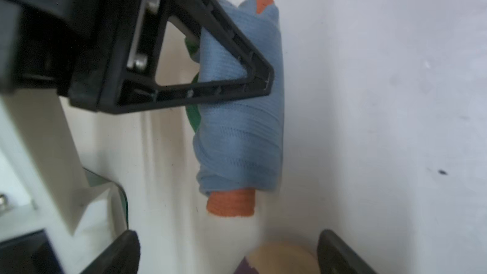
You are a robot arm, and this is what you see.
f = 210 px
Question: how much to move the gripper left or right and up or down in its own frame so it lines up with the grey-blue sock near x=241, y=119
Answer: Right 0.7 centimeters; up 4.5 centimeters

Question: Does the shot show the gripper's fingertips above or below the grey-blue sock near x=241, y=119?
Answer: Below

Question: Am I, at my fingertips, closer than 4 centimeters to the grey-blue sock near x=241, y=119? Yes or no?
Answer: No

